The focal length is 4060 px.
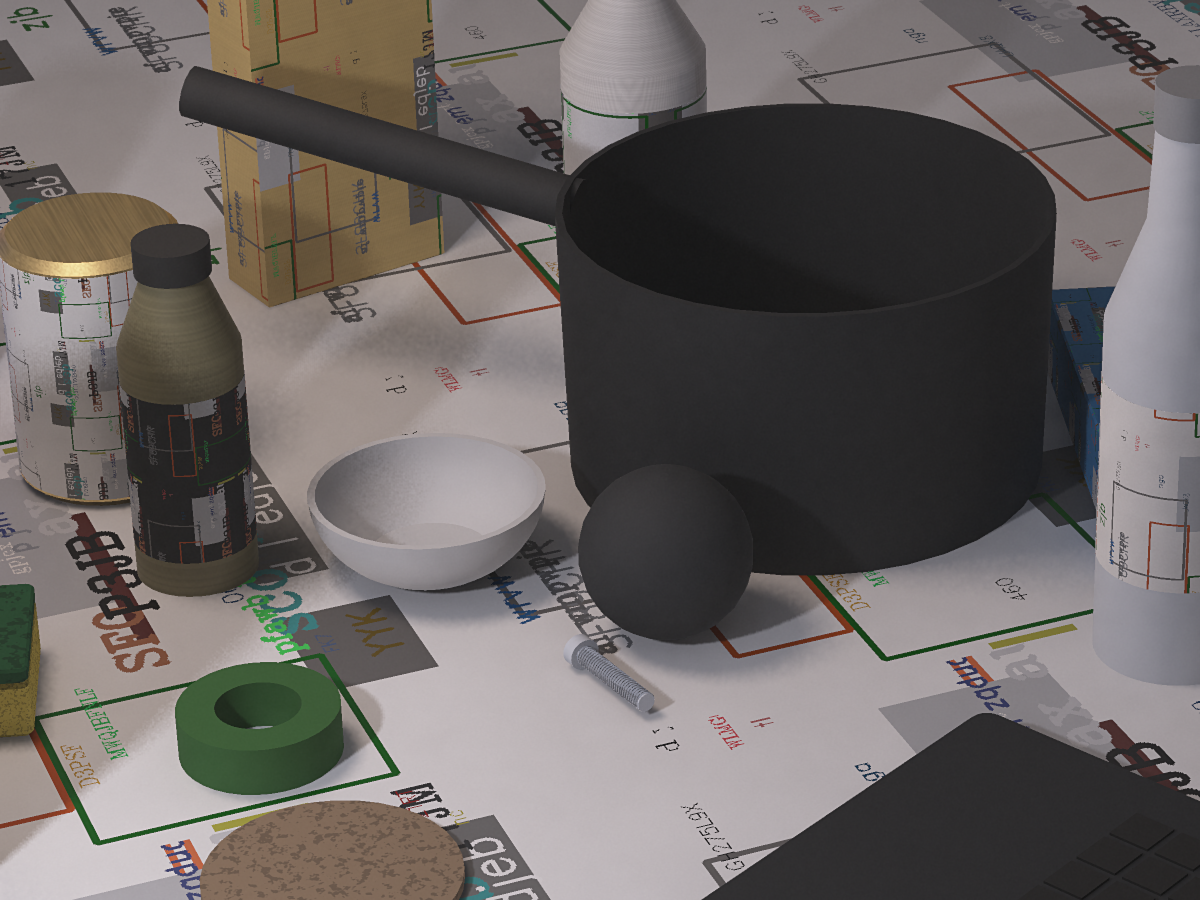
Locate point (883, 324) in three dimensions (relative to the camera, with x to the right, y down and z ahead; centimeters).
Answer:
(10.7, -4.8, 153.7)

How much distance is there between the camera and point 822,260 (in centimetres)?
173.5

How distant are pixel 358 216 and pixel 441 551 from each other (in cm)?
30.6

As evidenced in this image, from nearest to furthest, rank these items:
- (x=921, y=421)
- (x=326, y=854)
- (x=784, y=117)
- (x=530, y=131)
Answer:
(x=326, y=854) → (x=921, y=421) → (x=784, y=117) → (x=530, y=131)

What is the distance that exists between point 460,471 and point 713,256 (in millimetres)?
170

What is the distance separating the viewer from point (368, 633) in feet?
5.116

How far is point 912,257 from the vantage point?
1720 mm

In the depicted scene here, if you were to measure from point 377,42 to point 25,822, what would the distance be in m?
0.470

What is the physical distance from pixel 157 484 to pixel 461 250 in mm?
326

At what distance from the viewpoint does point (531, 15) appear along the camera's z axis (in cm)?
209.9

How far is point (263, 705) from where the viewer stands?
149.9cm

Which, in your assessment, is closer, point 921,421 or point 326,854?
point 326,854

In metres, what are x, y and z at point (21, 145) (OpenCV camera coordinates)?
(-0.281, -0.148, 1.972)

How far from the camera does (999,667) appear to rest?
1.525 metres

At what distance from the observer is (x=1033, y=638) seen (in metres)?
1.543

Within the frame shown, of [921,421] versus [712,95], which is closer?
[921,421]

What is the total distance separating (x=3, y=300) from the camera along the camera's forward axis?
1.630 meters
